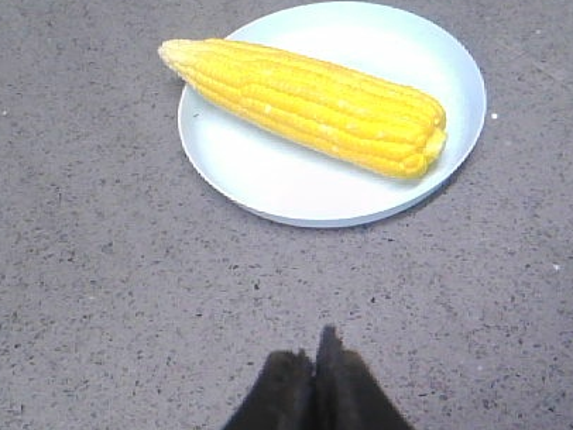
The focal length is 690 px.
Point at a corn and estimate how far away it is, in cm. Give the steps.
Pixel: (367, 120)
Edges: (287, 137), (313, 60)
Size in pixels = sqrt((313 - 287)**2 + (137 - 60)**2) = 81 px
Actual size ~ 4.6 cm
Depth = focal length * actual size / size in pixels = 690 * 4.6 / 81 = 39.2 cm
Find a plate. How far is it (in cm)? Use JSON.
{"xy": [280, 179], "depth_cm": 40.0}
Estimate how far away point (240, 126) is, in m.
0.430
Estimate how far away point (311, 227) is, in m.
0.385
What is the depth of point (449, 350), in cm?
33.6
